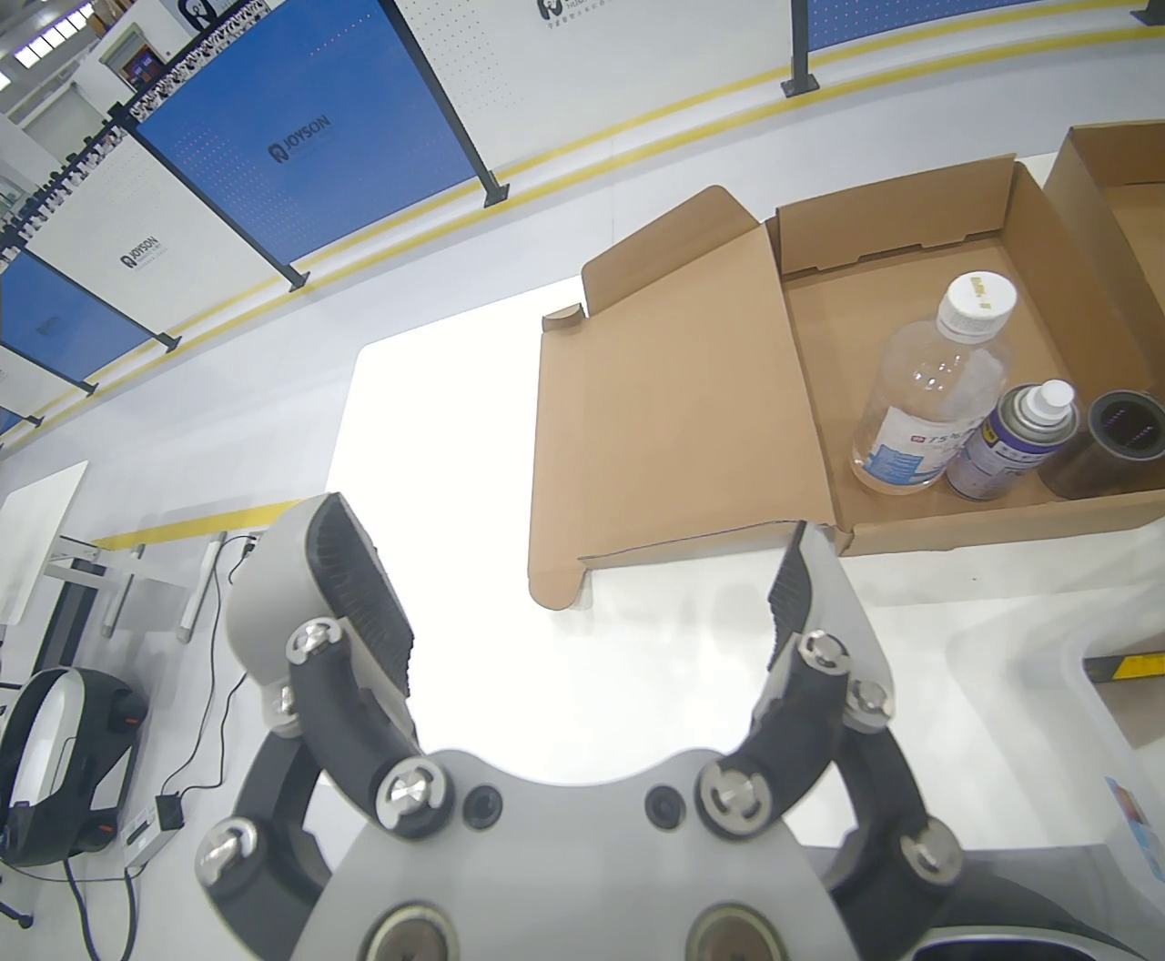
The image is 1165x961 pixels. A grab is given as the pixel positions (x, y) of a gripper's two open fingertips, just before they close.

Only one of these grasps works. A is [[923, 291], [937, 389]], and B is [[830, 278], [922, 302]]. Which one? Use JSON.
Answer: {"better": "A", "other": "misses"}

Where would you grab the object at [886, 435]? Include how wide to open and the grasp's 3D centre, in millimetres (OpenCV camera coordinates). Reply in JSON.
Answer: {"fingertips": [[882, 346], [1033, 323]], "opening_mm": 74, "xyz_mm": [202, -88, 219]}

